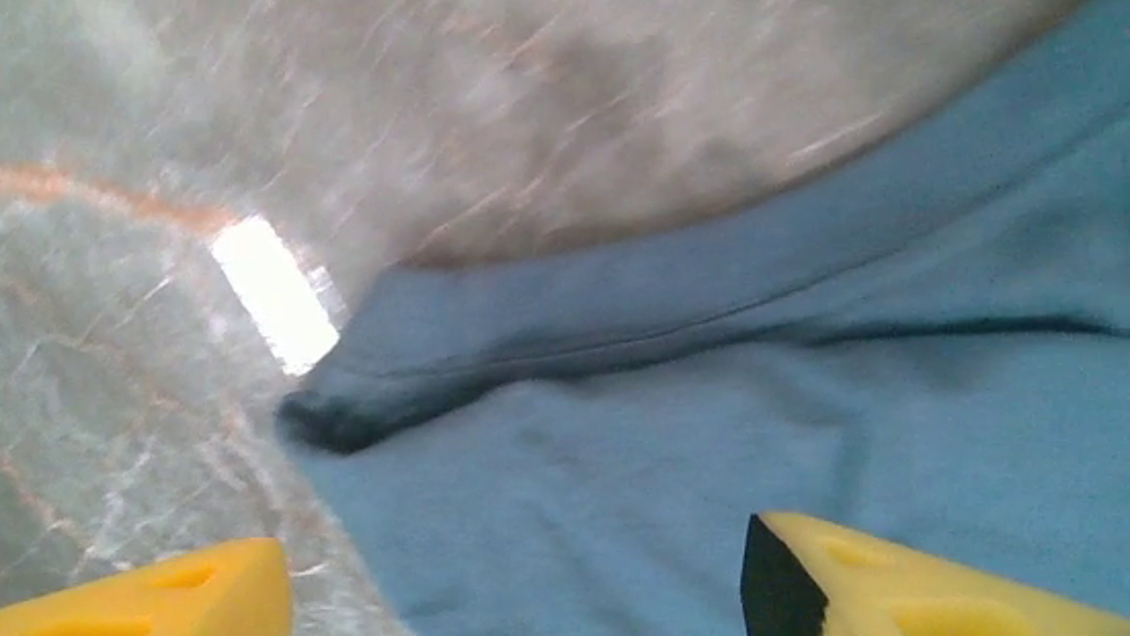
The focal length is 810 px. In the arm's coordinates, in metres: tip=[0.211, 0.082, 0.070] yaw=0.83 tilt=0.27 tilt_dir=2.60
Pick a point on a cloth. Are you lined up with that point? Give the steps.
Cloth: at (911, 349)
Where the gripper would land: (534, 378)
Gap right in the image ≈ 0.070 m
Gap up in the image ≈ 0.006 m
Image right, in the arm's axes = (cos(yaw), sin(yaw)) = (cos(0.83), sin(0.83)) = (0.675, 0.738)
Image up, in the arm's axes = (-sin(yaw), cos(yaw)) = (-0.738, 0.675)
Move = gap right × image right + gap up × image up = 0.070 × (0.675, 0.738) + 0.006 × (-0.738, 0.675) = (0.043, 0.056) m
Goal = tip + move = (0.211, 0.082) + (0.043, 0.056) = (0.254, 0.138) m
Length of the move = √(0.043² + 0.056²) = 0.071 m
Lined up (within 0.02 m)? 0.071 ≥ 0.02, so no
